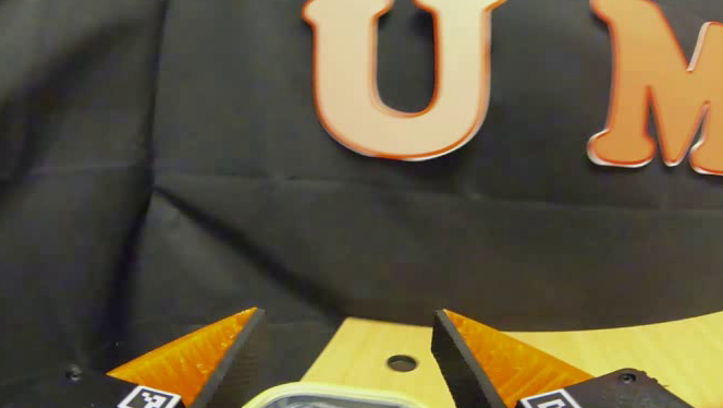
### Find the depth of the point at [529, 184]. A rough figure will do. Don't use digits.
fifty-three centimetres

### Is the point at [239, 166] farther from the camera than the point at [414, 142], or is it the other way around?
the point at [239, 166]

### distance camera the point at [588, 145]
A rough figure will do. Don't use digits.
forty-eight centimetres

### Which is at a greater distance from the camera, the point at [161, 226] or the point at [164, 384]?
the point at [161, 226]

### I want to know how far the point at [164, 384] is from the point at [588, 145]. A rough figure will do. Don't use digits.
sixty-one centimetres

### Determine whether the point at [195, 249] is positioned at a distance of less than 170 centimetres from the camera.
yes

